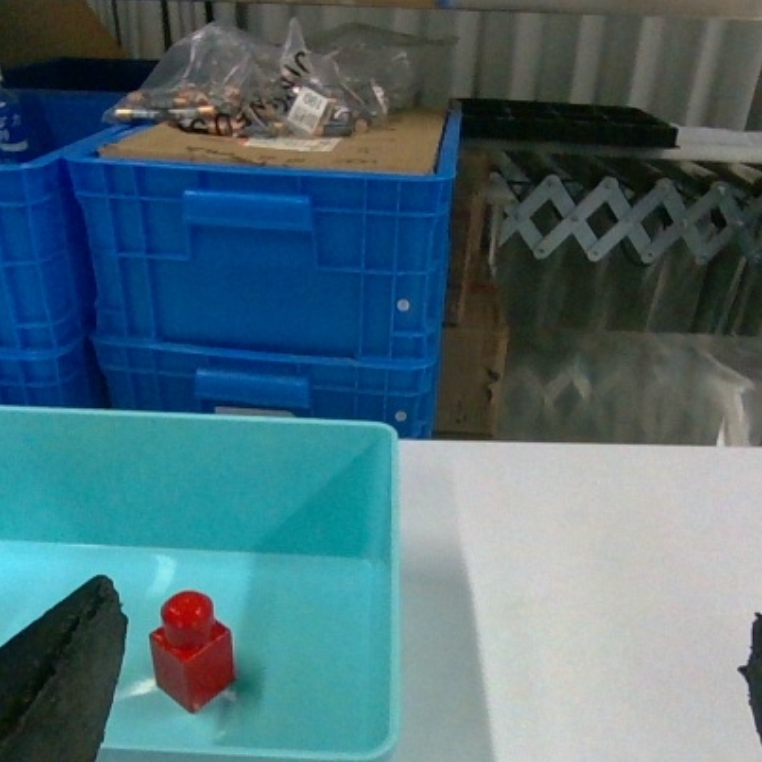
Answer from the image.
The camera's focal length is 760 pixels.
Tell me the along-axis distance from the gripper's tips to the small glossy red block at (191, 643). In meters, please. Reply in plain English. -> Still 0.198 meters.
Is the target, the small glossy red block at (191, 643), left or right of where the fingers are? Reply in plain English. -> I'd say left.
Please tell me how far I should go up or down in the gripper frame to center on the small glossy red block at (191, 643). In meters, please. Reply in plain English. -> Roughly 0.202 meters down.
